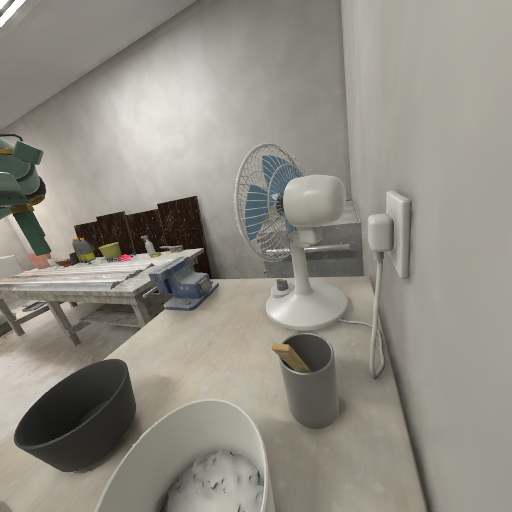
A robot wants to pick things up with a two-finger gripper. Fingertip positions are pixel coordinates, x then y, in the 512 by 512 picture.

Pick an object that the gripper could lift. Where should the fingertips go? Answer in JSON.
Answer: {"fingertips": [[284, 391], [308, 325]]}

